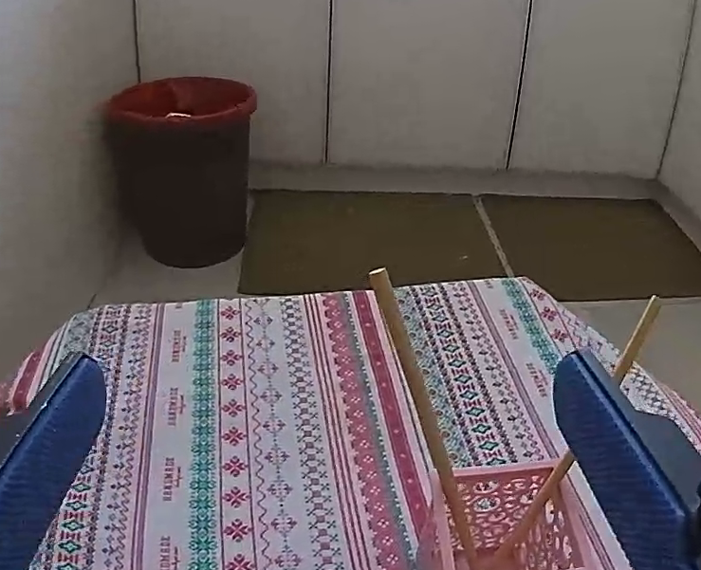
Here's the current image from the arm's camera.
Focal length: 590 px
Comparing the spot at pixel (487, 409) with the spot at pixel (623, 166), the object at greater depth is the spot at pixel (623, 166).
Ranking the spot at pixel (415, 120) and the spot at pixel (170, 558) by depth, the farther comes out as the spot at pixel (415, 120).
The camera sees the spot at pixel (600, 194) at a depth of 132cm.
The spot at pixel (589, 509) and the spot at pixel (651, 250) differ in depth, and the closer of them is the spot at pixel (589, 509).
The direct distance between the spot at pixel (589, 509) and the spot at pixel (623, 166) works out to 109cm.
